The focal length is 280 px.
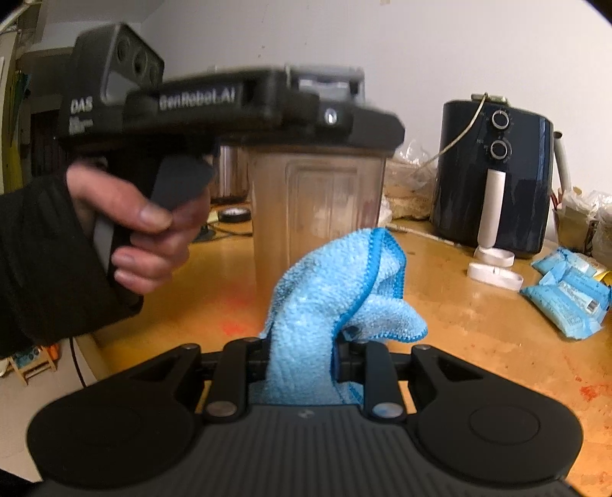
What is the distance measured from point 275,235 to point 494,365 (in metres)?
0.213

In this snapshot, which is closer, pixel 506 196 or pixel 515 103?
pixel 506 196

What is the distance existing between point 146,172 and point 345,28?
116.7 centimetres

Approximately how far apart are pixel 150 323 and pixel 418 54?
3.572ft

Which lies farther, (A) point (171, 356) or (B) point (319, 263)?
(B) point (319, 263)

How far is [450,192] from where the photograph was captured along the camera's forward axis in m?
0.492

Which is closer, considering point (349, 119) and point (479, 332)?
point (349, 119)

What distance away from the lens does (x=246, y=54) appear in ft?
3.836

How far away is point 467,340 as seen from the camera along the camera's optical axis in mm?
230

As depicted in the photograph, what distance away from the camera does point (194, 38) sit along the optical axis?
134.2 centimetres

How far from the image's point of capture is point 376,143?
123 millimetres

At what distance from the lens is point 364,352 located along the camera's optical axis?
91mm

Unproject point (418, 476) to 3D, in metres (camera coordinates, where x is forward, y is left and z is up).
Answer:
(0.034, -0.019, -0.037)

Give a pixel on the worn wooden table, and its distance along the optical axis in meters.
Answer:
[478,324], 0.253 meters

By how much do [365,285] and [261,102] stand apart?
72 mm

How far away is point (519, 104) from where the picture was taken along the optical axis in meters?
0.610

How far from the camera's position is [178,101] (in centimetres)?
8.3

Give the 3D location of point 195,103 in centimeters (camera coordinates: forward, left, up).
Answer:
(8.2, 3.7, 5.4)
